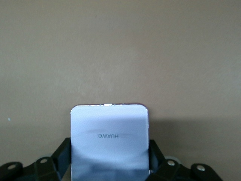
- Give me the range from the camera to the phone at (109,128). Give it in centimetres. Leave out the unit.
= 14
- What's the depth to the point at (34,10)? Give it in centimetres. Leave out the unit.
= 18
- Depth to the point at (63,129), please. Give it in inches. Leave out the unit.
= 6
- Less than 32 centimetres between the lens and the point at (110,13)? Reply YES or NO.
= YES
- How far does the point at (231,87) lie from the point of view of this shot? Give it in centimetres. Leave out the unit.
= 16
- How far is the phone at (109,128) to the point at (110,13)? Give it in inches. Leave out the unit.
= 5
